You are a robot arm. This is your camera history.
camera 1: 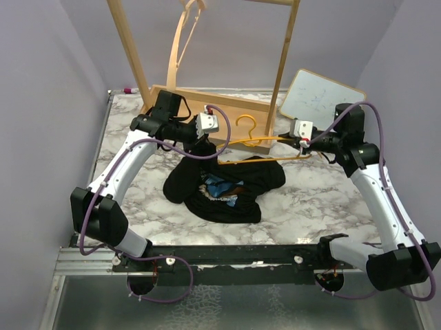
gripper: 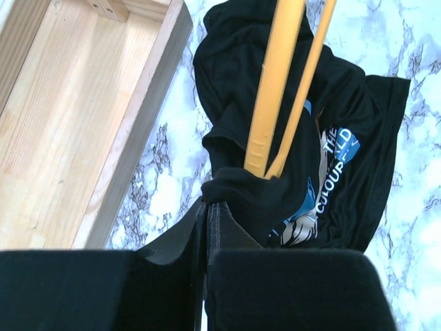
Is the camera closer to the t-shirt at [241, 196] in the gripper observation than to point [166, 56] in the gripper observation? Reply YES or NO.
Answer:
YES.
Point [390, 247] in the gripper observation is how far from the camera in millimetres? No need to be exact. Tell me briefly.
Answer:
Approximately 331 millimeters.
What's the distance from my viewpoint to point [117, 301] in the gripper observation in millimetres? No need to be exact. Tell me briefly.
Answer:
Estimated at 30 millimeters.
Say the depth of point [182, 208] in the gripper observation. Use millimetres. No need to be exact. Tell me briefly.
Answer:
360 millimeters or so.
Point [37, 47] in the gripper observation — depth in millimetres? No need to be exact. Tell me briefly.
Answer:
Somewhere near 396 millimeters.
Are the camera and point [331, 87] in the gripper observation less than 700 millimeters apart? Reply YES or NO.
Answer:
YES.
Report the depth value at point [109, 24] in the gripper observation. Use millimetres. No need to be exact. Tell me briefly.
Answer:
388 millimeters.
